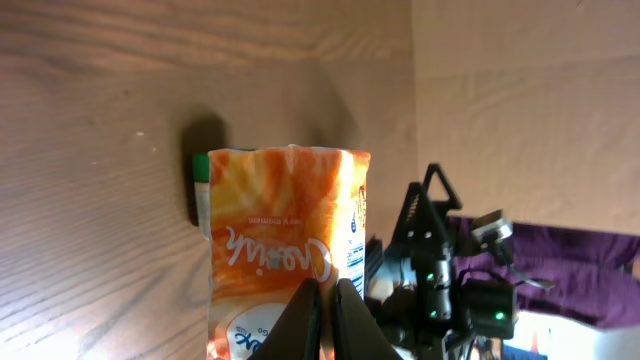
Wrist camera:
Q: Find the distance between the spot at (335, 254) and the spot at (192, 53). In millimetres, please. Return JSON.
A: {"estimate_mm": 302}
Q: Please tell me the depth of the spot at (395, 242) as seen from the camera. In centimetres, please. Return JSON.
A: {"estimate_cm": 40.5}
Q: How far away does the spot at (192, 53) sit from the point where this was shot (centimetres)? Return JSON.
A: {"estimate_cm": 32.0}
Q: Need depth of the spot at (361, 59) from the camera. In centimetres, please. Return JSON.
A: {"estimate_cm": 62.8}
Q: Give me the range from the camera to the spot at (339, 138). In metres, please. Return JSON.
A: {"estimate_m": 0.575}
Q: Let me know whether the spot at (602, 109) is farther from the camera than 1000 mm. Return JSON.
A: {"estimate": false}
